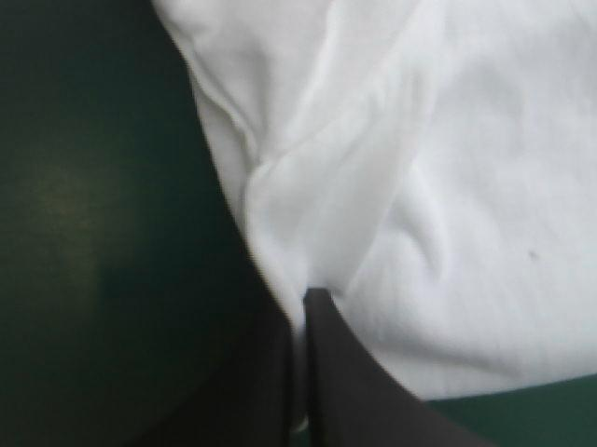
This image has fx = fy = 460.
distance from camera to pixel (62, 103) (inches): 4
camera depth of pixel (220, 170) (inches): 4
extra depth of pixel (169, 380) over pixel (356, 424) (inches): 2
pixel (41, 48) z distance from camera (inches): 4
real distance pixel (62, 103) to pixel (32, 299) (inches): 2
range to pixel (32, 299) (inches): 4
